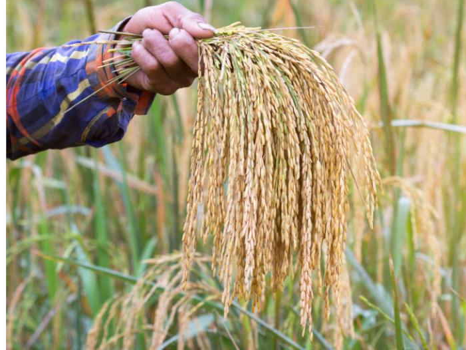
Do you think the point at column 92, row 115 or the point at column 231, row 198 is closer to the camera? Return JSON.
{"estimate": "point at column 231, row 198"}

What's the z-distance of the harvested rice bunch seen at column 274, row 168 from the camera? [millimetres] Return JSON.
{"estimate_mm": 1066}

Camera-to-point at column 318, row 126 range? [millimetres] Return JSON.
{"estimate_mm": 1074}

